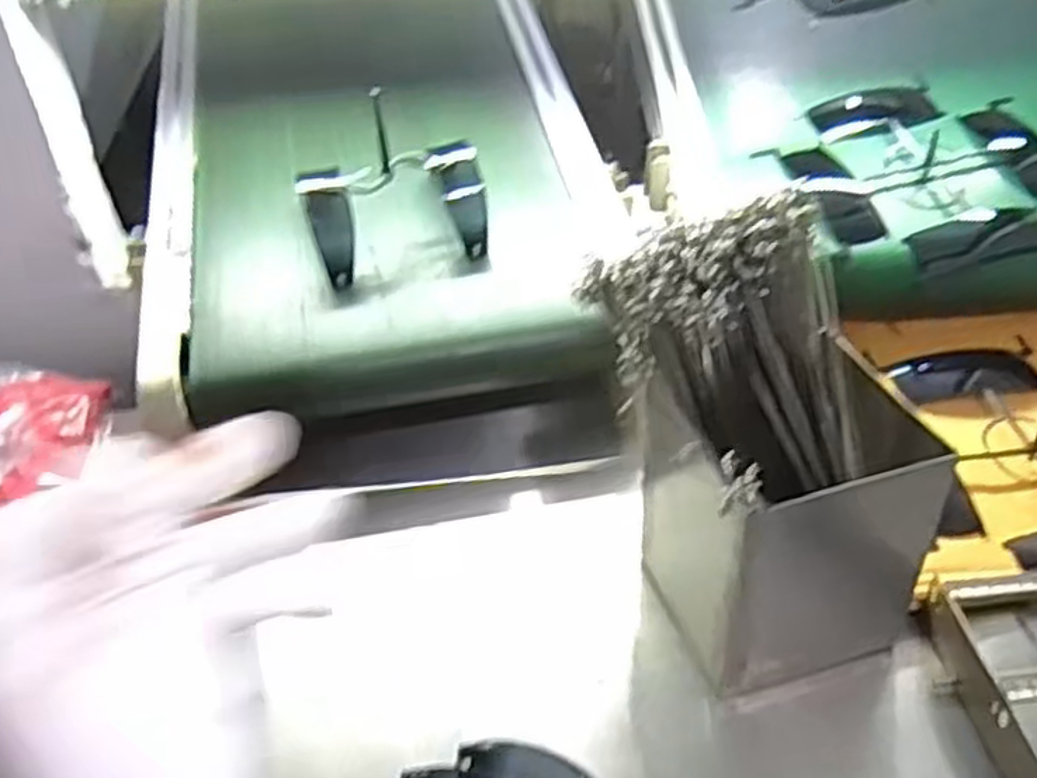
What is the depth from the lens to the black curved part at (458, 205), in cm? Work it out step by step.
Edges: (447, 143), (477, 261)
Actual size across the view: about 12.2 cm
Apparent size = sqrt((477 - 447)^2 + (261 - 143)^2) = 122 px
Focal length: about 920 px
Distance from the camera = focal length * actual size / apparent size = 920 * 12.2 / 122 = 92.0 cm
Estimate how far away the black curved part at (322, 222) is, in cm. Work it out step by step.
Edges: (309, 171), (351, 285)
Actual size across the view: about 12.1 cm
Apparent size = sqrt((351 - 309)^2 + (285 - 171)^2) = 121 px
Distance from the camera = focal length * actual size / apparent size = 920 * 12.1 / 121 = 92.0 cm
